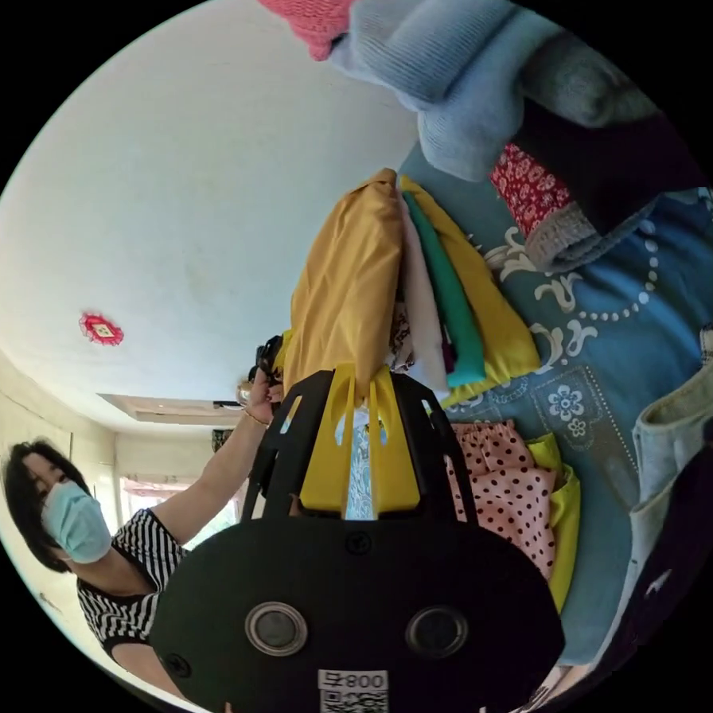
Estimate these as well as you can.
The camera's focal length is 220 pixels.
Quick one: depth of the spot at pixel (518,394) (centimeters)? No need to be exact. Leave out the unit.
22
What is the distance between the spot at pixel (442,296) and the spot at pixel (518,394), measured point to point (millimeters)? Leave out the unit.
150
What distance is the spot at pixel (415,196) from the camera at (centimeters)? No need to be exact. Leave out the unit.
34
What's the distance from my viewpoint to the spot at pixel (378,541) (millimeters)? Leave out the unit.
42
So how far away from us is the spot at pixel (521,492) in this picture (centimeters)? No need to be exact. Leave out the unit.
18
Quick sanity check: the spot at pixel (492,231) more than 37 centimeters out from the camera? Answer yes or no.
no
